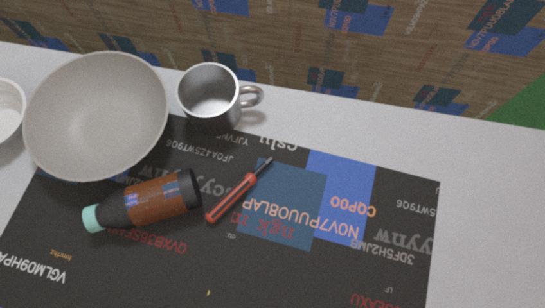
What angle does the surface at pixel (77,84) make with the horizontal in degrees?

49

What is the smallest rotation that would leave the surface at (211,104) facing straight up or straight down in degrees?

0

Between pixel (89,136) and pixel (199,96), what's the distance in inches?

6

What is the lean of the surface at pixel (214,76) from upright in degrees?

2

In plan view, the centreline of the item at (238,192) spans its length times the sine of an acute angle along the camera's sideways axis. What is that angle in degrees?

47

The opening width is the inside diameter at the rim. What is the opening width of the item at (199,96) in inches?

3

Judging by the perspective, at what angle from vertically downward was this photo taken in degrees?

20

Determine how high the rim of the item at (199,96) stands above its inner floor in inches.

2

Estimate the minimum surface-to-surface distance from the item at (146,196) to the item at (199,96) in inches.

2

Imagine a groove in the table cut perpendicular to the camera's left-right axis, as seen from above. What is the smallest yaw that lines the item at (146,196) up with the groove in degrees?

75

